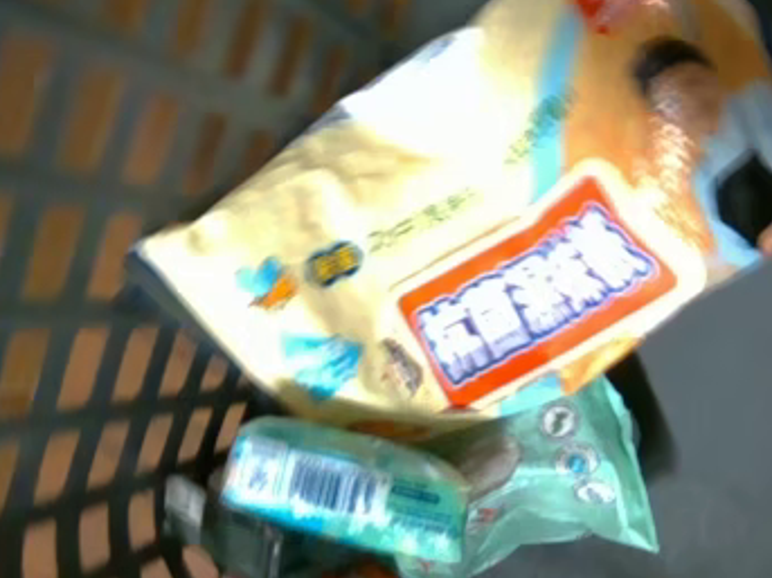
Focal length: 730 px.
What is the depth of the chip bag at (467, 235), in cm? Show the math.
True size ≈ 17.9 cm
Endpoints: (255, 379), (762, 36)
Size in pixels = √((762 - 255)² + (379 - 36)²) = 612 px
Depth = focal length · true size / size in pixels = 730 · 17.9 / 612 = 21.4 cm
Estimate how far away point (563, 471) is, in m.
0.25
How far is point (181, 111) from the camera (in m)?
0.21
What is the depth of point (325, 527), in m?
0.24
